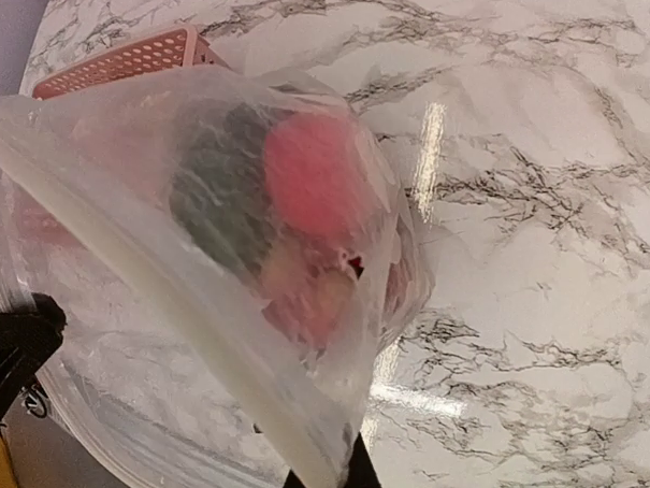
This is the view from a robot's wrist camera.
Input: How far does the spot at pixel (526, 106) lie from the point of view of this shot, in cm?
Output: 26.5cm
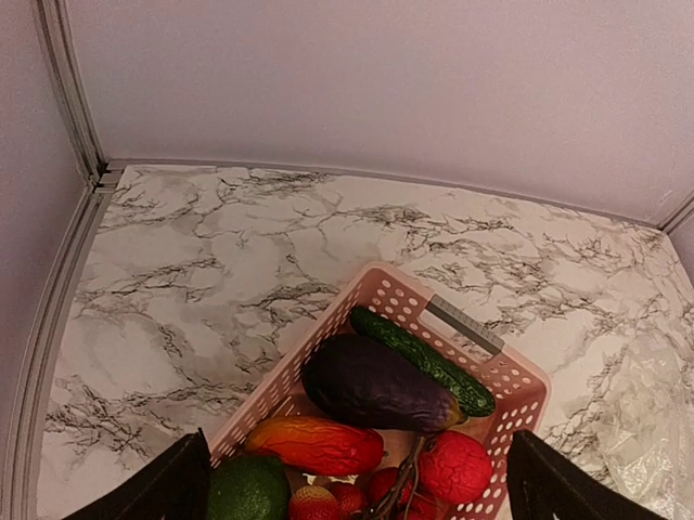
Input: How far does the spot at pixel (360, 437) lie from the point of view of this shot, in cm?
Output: 27.8cm
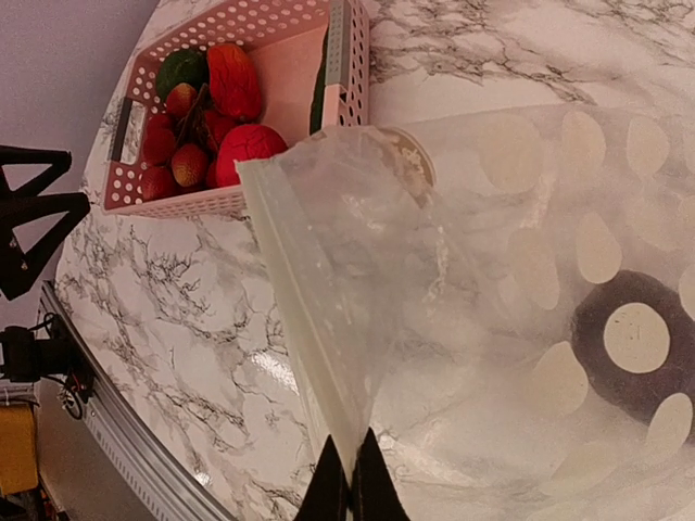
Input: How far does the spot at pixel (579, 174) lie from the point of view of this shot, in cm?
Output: 21.8cm
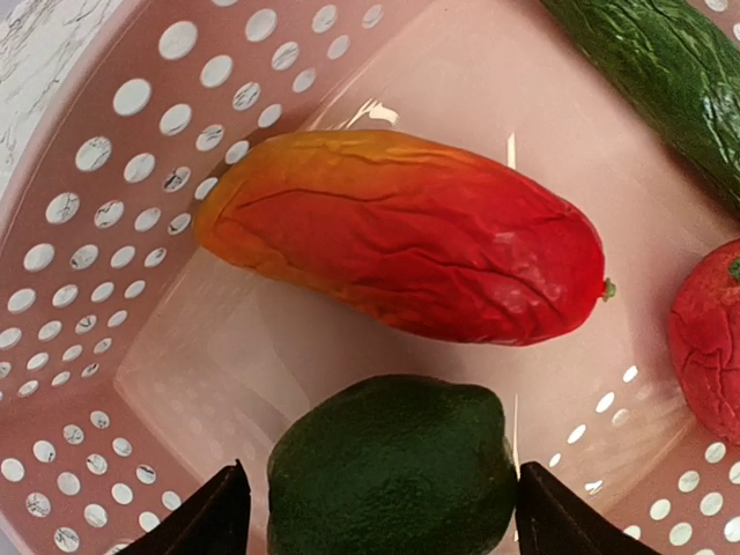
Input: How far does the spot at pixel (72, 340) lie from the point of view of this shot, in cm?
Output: 10.3cm
